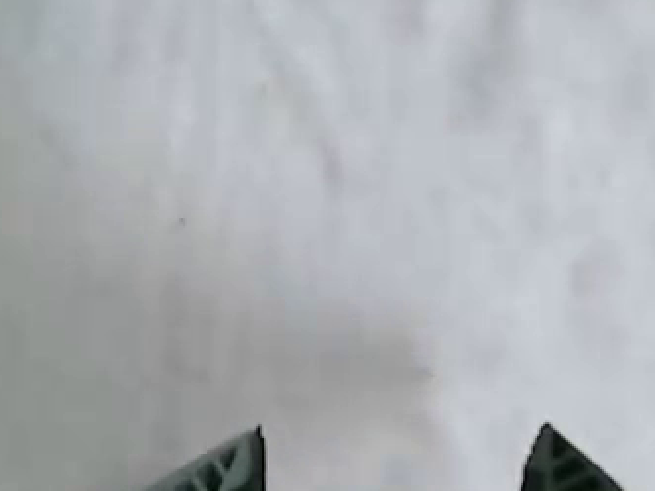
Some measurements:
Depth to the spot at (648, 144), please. 13.3 centimetres
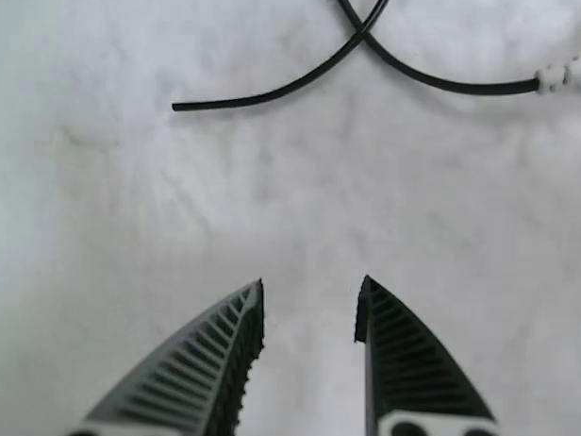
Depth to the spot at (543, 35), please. 13.4 centimetres
